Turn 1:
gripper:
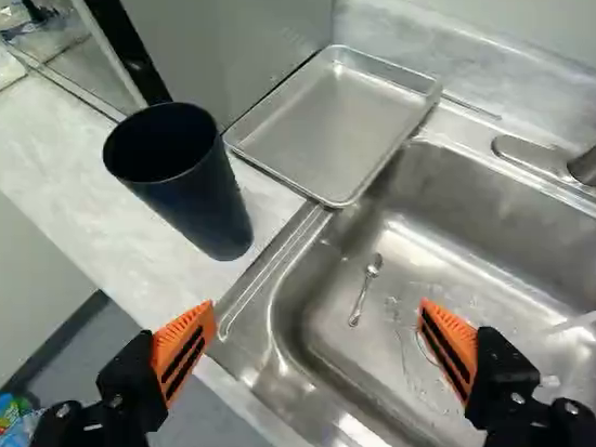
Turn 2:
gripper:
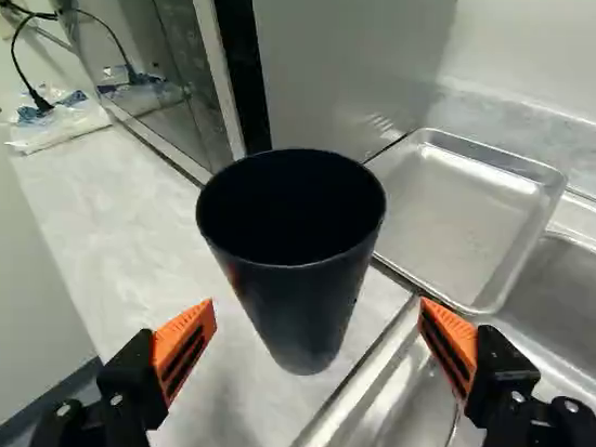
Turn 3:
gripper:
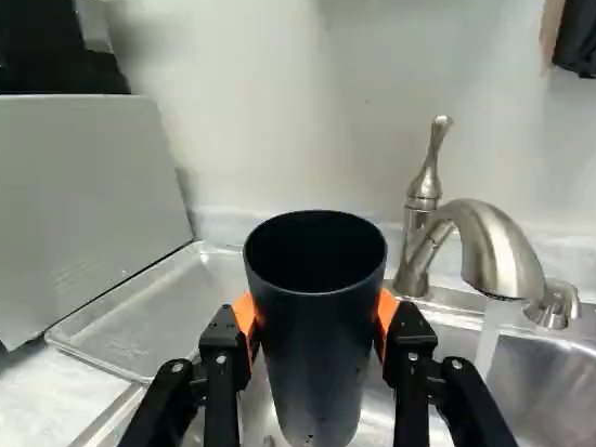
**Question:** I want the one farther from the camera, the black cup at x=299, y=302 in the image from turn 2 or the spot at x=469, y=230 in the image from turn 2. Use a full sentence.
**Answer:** Checking the black cup at x=299, y=302 in the image from turn 2 against the spot at x=469, y=230 in the image from turn 2, the farther from the camera turns out to be the spot at x=469, y=230 in the image from turn 2.

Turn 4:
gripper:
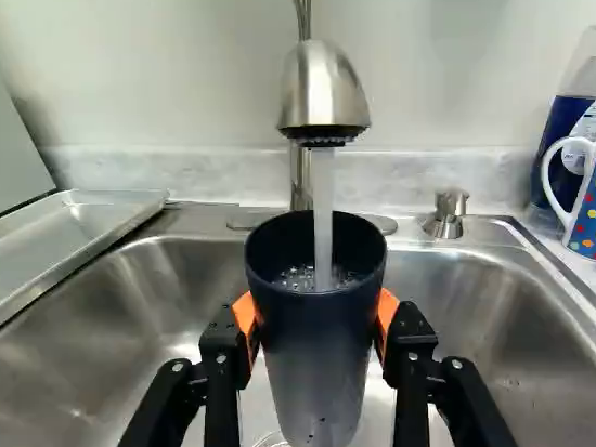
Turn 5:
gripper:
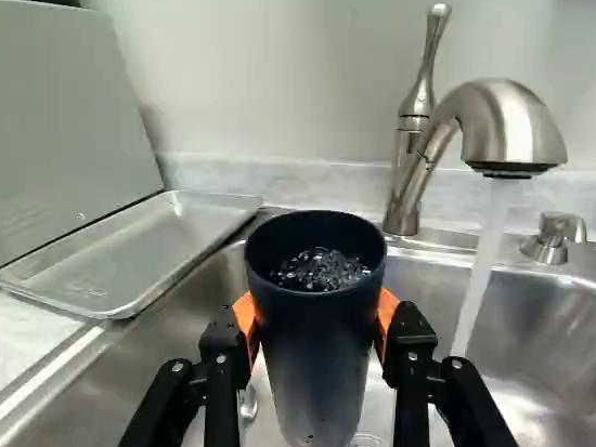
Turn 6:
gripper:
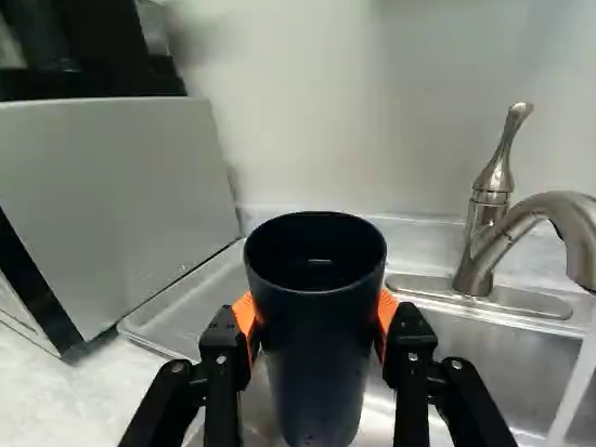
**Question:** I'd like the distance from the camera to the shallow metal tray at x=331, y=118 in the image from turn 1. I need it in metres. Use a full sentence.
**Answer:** Relative to the camera, the shallow metal tray at x=331, y=118 in the image from turn 1 sits at a depth of 0.476 metres.

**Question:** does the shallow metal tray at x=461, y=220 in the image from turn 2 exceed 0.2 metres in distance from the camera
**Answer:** Yes.

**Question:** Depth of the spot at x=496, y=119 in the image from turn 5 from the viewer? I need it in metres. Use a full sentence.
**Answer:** From the lens, the spot at x=496, y=119 in the image from turn 5 is about 0.147 metres away.

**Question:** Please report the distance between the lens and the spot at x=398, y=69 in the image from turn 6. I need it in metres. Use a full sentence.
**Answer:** The spot at x=398, y=69 in the image from turn 6 appears at a camera distance of 0.427 metres.

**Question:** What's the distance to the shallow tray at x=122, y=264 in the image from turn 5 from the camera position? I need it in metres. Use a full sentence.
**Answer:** Relative to the camera, the shallow tray at x=122, y=264 in the image from turn 5 sits at a depth of 0.390 metres.

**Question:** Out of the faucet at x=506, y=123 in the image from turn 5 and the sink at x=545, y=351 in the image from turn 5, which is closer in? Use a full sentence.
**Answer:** Between the faucet at x=506, y=123 in the image from turn 5 and the sink at x=545, y=351 in the image from turn 5, the one more in the foreground is the faucet.

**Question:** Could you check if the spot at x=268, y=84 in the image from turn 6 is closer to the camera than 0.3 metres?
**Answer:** No.

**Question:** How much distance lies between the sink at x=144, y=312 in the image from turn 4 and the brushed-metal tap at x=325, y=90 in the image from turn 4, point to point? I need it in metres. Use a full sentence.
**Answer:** Going straight from the sink at x=144, y=312 in the image from turn 4 to the brushed-metal tap at x=325, y=90 in the image from turn 4 covers 0.422 metres.

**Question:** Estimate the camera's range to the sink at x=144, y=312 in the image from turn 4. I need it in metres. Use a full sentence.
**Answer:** The sink at x=144, y=312 in the image from turn 4 lies at roughly 0.404 metres from the camera.

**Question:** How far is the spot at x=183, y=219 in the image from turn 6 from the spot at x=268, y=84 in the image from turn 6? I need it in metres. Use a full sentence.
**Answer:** The spot at x=183, y=219 in the image from turn 6 and the spot at x=268, y=84 in the image from turn 6 sit about 0.305 metres from each other.

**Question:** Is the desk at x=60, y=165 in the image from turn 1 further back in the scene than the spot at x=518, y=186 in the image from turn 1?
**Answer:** Yes.

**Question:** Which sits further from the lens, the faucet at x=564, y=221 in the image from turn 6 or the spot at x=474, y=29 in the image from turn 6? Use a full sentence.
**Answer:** Checking the spot at x=474, y=29 in the image from turn 6 against the faucet at x=564, y=221 in the image from turn 6, the farther from the camera turns out to be the spot at x=474, y=29 in the image from turn 6.

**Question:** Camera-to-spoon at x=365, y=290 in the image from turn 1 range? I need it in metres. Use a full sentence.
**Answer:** The spoon at x=365, y=290 in the image from turn 1 sits 0.523 metres from the camera.

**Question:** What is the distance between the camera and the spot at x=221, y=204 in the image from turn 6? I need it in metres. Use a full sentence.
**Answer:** The depth of the spot at x=221, y=204 in the image from turn 6 is 0.573 metres.

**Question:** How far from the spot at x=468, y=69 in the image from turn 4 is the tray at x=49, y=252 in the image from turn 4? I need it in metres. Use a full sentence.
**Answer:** A string stretched from the tray at x=49, y=252 in the image from turn 4 to the spot at x=468, y=69 in the image from turn 4 would measure 0.650 metres.

